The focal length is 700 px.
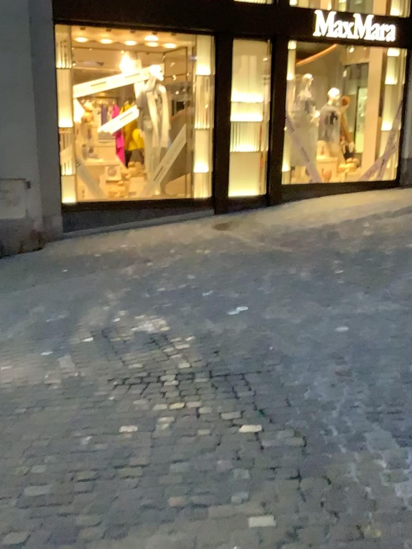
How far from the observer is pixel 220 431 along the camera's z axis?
3.37 metres

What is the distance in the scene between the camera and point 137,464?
9.98ft

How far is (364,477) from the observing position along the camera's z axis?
2785 mm

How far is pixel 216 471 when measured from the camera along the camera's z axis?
2.92m

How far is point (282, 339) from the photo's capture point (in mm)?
4914

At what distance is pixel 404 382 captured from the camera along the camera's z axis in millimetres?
3885

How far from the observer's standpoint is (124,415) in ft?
12.1

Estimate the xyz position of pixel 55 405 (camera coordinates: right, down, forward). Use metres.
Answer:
(-0.86, 0.75, 3.93)

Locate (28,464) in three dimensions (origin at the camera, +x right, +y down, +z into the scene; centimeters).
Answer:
(-81, 87, 311)

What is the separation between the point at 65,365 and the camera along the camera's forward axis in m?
4.70

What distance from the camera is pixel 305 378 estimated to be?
407 cm
